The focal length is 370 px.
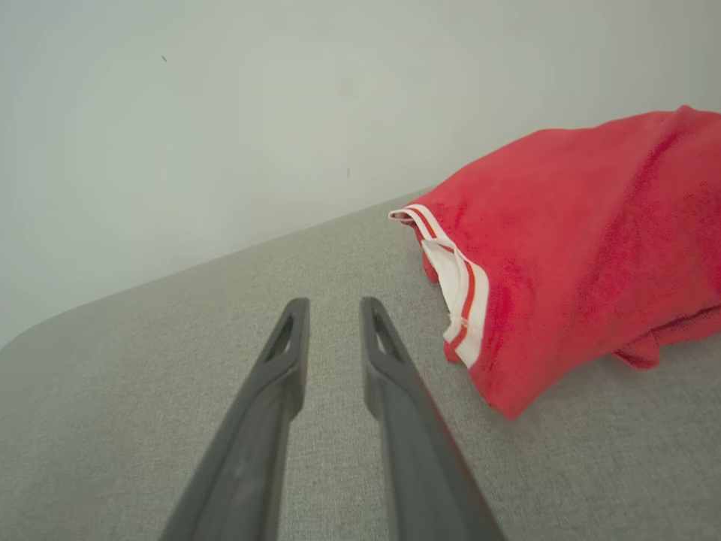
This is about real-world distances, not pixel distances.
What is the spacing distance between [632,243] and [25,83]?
0.736 meters

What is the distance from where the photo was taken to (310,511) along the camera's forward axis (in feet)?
0.630

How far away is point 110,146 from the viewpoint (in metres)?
0.549

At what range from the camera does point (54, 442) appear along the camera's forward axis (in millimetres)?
292

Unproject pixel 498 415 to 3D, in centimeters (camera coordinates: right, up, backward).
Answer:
(7.3, -7.6, -19.7)

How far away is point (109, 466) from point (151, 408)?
0.153ft

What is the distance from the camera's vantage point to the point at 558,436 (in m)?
0.182

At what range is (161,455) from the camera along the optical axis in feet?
0.807

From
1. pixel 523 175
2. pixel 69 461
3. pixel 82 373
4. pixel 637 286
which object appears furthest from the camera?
pixel 82 373

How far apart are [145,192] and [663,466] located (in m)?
0.690

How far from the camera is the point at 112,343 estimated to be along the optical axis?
38.1 cm

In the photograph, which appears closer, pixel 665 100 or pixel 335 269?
pixel 335 269

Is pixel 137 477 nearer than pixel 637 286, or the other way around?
pixel 637 286

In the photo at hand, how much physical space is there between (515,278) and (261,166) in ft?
1.578

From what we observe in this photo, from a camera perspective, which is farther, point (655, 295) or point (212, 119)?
point (212, 119)

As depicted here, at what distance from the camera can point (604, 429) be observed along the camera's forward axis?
17.8 cm

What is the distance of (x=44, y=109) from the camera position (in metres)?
0.514

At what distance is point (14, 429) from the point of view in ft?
1.078

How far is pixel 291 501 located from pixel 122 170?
0.585 meters

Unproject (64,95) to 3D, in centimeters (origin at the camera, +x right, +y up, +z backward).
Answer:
(-43.0, 25.6, -50.4)

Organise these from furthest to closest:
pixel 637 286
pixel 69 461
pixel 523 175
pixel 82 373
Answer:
1. pixel 82 373
2. pixel 69 461
3. pixel 523 175
4. pixel 637 286

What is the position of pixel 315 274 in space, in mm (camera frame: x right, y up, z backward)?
(-42, -4, -347)

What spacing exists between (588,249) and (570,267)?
1.2 cm
